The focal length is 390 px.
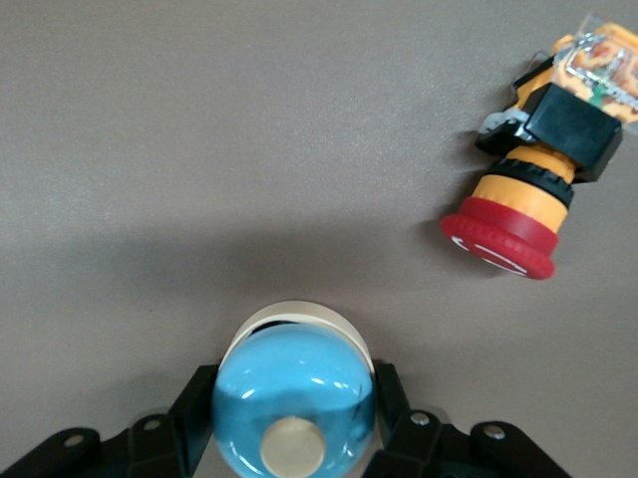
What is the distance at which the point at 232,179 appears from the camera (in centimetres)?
14.7

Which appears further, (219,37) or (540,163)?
(219,37)

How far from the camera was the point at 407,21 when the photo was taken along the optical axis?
0.453 feet

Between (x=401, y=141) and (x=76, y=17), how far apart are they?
12.8cm

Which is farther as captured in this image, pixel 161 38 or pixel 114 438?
pixel 161 38

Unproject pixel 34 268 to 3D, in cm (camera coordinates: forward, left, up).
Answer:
(15.3, 11.5, -1.1)

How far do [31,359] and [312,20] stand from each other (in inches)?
6.88

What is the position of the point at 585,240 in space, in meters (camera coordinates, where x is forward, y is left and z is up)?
(0.146, -0.101, 0.000)

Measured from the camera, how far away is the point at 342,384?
0.409 feet

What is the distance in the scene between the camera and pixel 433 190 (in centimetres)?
14.5

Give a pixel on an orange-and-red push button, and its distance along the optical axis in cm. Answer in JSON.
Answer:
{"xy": [518, 214], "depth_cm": 11.5}

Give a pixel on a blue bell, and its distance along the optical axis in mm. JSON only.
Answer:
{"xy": [289, 384], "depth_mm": 121}

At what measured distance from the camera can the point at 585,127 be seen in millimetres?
114

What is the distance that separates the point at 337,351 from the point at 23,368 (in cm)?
13.3

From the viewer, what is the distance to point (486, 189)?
12.3cm

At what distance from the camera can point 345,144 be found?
144mm

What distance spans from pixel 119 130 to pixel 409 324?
13.4 centimetres

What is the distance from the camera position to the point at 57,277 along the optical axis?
0.153m
